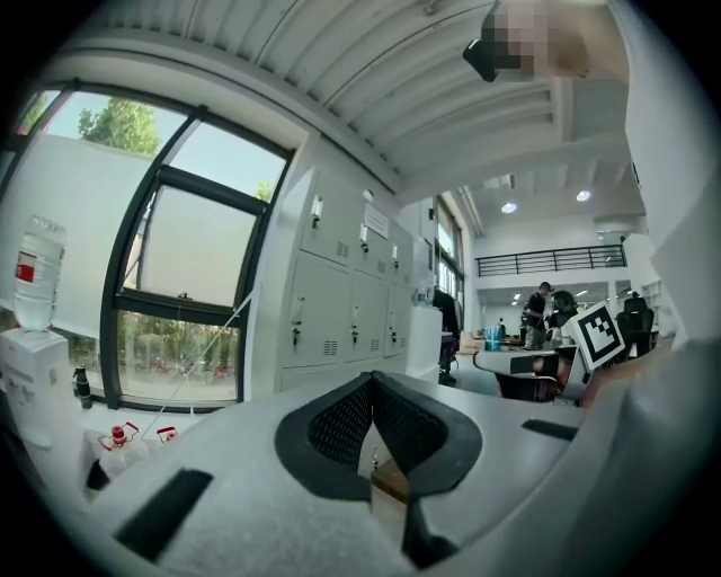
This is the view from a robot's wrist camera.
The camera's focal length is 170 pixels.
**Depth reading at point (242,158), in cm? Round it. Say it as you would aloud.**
one hundred two centimetres

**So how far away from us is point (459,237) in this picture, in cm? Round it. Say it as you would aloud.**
five hundred thirty-three centimetres

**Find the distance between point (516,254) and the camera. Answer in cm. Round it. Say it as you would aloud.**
four hundred fifty-two centimetres

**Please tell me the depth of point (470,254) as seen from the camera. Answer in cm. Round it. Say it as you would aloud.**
five hundred eighteen centimetres

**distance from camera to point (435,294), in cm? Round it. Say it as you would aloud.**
two hundred forty-seven centimetres

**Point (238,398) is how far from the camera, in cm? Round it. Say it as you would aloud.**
ninety centimetres

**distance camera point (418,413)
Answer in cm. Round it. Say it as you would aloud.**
six centimetres

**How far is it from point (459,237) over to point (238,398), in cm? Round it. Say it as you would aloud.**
six hundred fifty-eight centimetres

